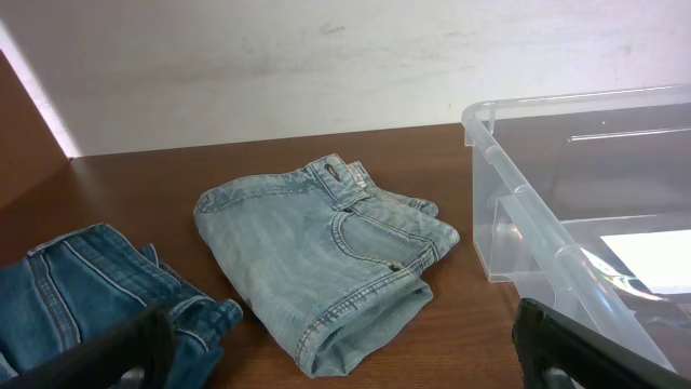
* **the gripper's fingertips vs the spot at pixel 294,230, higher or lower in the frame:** lower
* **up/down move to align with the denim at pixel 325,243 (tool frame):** 11.5 centimetres down
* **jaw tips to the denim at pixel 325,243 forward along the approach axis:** 20.9 centimetres
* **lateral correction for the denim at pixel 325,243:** left
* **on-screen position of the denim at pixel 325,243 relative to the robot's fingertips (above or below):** above
